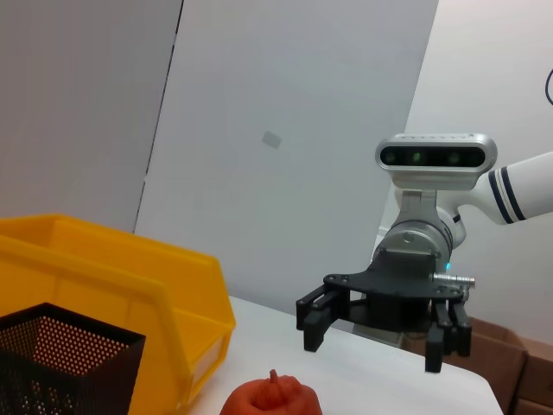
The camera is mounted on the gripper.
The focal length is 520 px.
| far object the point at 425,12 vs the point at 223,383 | The point at 425,12. |
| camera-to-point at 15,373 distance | 10 in. |
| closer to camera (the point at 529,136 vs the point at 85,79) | The point at 85,79. |
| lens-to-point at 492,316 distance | 115 in. |
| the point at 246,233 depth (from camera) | 35 in. |
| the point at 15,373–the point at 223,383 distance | 12 in. |
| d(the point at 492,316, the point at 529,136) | 39 in. |
